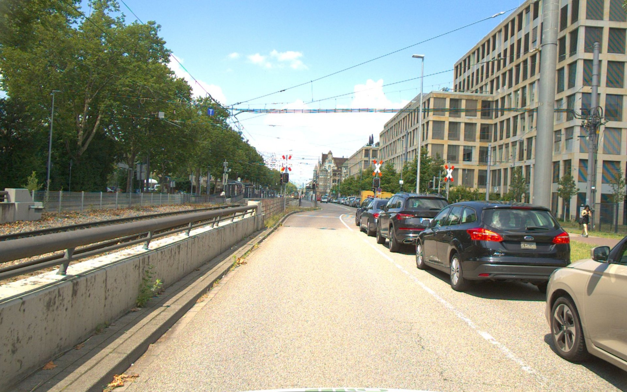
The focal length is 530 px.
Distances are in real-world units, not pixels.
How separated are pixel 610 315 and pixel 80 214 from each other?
25.9m

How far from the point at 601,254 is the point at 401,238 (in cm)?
1020

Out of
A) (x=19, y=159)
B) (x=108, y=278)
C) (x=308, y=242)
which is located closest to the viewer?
(x=108, y=278)

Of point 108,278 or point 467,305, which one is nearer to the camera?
point 108,278

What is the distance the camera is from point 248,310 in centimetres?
682

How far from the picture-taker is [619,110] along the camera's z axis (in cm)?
6214

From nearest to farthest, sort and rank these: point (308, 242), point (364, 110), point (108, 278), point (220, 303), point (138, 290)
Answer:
point (108, 278), point (138, 290), point (220, 303), point (308, 242), point (364, 110)

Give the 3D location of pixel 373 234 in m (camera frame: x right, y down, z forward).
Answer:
(2.20, 1.59, 21.29)

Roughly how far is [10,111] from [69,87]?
10299mm

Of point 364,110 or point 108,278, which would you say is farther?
point 364,110

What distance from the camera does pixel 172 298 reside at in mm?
6910

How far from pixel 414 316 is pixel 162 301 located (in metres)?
3.21

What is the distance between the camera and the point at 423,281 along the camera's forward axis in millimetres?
9471

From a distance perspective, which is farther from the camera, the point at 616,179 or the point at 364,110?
the point at 616,179

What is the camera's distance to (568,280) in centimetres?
521

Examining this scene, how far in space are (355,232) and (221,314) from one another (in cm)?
1659

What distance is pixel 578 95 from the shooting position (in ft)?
203

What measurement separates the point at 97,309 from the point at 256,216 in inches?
582

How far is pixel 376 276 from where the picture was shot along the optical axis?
10.1 meters

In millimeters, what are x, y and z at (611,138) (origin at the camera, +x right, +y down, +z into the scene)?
(34408, -6090, 62056)

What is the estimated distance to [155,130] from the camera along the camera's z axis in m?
65.7

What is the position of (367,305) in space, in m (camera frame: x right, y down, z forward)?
(0.67, 1.49, 7.32)

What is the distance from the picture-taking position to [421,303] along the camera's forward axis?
25.1ft
